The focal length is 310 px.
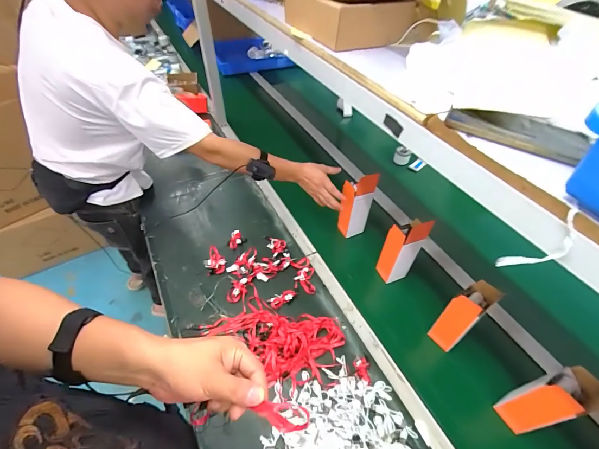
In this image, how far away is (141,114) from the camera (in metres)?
0.713

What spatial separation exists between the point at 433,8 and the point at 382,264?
591 mm

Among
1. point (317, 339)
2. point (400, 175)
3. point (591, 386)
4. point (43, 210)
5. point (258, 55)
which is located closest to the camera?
point (591, 386)

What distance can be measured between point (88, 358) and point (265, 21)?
0.795 meters

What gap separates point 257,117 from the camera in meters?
1.818

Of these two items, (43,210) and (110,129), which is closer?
(110,129)

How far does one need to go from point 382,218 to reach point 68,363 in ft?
2.903

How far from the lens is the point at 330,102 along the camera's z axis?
63.18 inches

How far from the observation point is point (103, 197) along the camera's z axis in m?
0.950

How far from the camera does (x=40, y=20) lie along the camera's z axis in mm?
697

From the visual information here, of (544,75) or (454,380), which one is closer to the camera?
(544,75)

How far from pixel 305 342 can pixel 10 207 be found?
1.581m

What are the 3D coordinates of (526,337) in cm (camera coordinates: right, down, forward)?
(54.6, 27.1, 73.7)

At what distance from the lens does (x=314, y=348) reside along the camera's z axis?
0.730m

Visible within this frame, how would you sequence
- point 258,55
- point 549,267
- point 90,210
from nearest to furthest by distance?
point 549,267
point 90,210
point 258,55

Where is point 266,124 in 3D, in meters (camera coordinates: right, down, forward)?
(-0.192, -0.583, 1.796)

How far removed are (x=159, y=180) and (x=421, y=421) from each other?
3.667ft

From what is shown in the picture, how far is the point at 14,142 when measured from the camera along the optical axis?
1.330 meters

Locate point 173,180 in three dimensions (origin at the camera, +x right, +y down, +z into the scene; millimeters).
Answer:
(-480, -166, 1166)

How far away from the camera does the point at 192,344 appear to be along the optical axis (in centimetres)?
34.0

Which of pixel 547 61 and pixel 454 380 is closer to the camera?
pixel 547 61

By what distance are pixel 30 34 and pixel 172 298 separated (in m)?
0.697

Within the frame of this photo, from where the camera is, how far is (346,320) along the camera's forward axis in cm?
78.8
